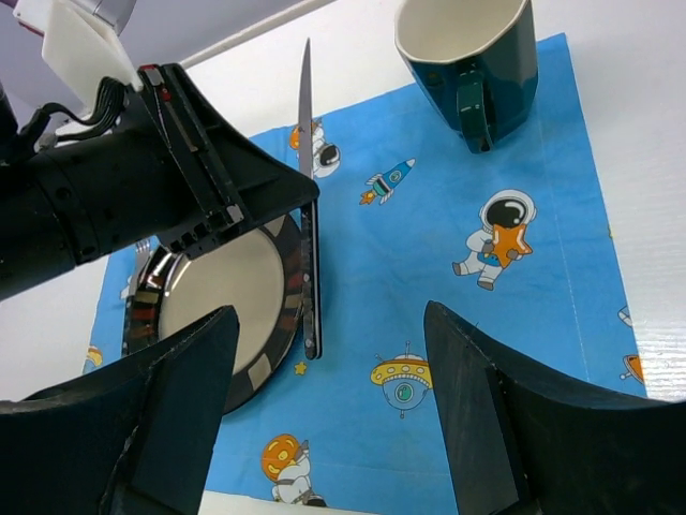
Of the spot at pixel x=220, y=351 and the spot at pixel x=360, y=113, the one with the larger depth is the spot at pixel x=360, y=113.
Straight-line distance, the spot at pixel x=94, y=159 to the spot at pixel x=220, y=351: 127 millimetres.
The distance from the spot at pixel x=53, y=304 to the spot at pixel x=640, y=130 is 693 millimetres.
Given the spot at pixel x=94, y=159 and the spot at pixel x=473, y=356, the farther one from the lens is the spot at pixel x=94, y=159.
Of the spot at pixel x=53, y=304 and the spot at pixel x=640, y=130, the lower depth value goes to the spot at pixel x=640, y=130.
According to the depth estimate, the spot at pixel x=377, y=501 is 295 millimetres from the camera.
